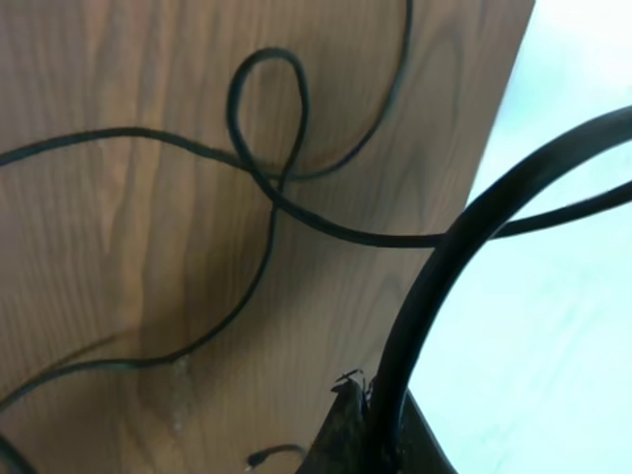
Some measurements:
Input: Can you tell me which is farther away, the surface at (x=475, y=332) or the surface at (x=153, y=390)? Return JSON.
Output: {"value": "surface at (x=475, y=332)"}
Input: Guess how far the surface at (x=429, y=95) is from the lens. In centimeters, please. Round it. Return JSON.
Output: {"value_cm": 36}
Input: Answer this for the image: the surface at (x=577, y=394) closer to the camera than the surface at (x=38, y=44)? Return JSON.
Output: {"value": false}
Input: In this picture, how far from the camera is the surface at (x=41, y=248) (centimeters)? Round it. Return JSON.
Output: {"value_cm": 24}
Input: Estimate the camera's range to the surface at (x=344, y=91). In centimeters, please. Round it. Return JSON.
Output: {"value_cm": 31}
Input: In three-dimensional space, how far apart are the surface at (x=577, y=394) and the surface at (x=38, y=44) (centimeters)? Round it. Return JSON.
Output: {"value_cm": 48}
